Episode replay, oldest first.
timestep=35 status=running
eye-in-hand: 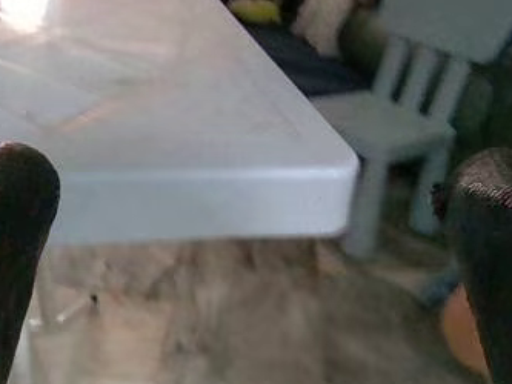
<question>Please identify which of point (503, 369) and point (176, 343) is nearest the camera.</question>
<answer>Point (503, 369)</answer>
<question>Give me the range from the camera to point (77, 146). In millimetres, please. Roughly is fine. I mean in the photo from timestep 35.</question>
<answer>309 millimeters</answer>
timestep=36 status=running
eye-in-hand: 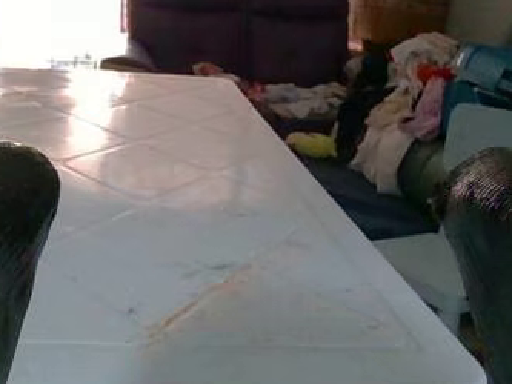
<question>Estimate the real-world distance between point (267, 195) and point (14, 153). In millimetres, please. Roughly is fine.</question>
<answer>443 millimeters</answer>
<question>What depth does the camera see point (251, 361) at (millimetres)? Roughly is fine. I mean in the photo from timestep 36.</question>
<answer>304 millimeters</answer>
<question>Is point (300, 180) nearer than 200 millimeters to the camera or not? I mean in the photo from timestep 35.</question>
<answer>Nope</answer>
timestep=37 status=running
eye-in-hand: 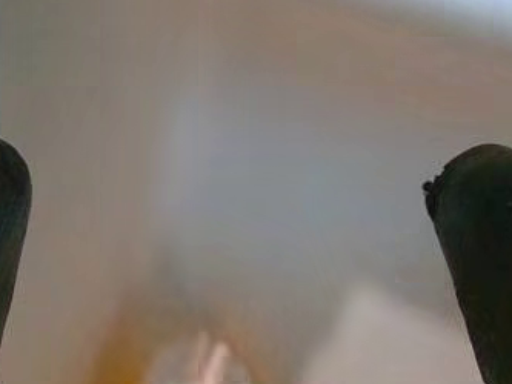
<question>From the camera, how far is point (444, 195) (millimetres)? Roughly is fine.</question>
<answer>104 millimeters</answer>
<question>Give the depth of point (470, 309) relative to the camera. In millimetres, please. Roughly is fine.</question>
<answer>98 millimeters</answer>
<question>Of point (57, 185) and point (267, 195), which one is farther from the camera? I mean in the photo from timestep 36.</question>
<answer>Point (267, 195)</answer>
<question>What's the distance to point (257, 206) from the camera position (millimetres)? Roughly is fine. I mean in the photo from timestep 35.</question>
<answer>322 millimeters</answer>
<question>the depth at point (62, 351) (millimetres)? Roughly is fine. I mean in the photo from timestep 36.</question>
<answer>287 millimeters</answer>
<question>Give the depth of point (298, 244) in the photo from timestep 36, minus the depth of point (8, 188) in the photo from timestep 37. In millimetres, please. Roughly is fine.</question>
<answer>357 millimeters</answer>
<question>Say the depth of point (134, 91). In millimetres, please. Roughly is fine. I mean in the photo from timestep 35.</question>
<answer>385 millimeters</answer>
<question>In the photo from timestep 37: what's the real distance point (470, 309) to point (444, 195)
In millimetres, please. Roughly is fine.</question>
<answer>18 millimeters</answer>
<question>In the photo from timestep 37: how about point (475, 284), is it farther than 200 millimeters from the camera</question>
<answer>Nope</answer>
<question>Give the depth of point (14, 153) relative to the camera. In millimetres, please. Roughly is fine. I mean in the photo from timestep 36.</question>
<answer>92 millimeters</answer>
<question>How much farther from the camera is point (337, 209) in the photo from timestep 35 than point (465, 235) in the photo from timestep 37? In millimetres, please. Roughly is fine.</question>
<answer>237 millimeters</answer>
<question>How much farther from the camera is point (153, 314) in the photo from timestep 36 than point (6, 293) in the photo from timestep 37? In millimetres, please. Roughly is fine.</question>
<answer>241 millimeters</answer>
